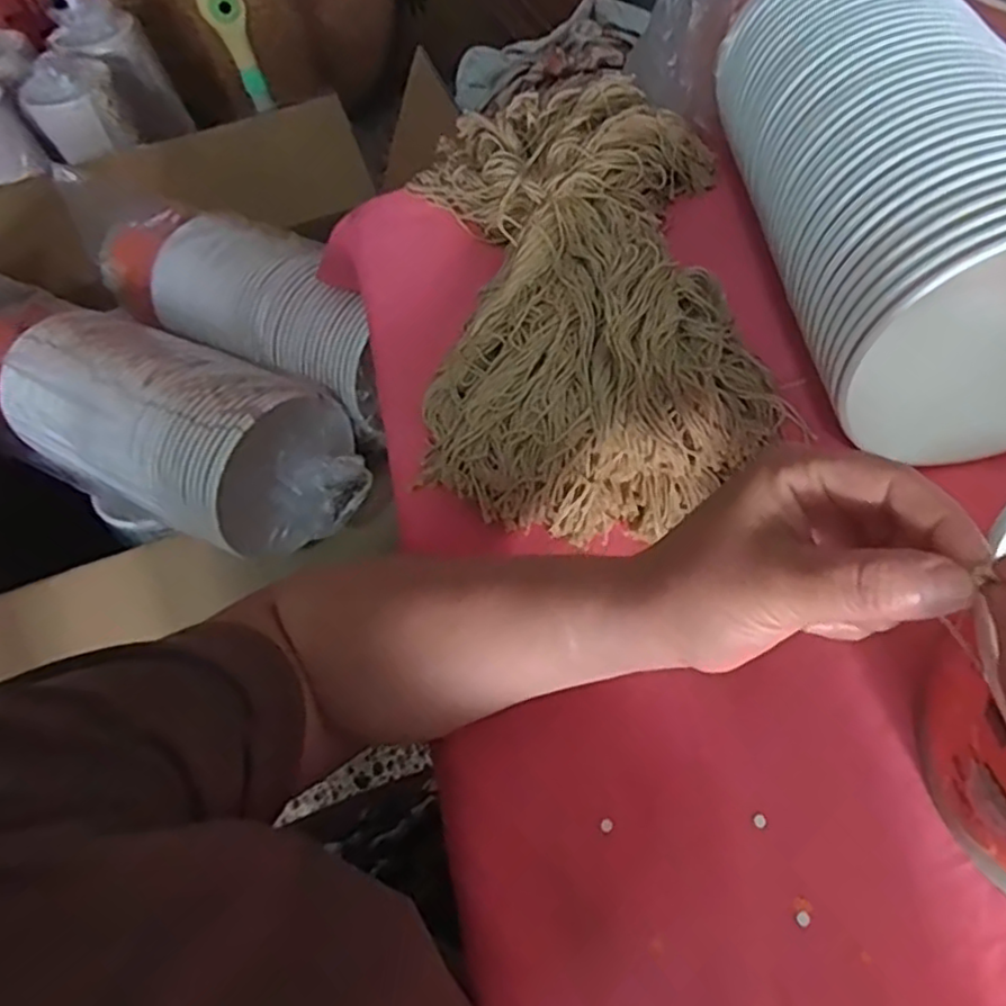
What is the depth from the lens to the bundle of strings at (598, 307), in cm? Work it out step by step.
Edge pixels: (598, 72), (598, 540)
Physical size across the line of sight ≈ 31.1 cm
Size in the image = 540 - 72 = 468 px
Focal length ≈ 730 px
Distance from the camera = focal length * physical size / size in the image = 730 * 31.1 / 468 = 48.5 cm
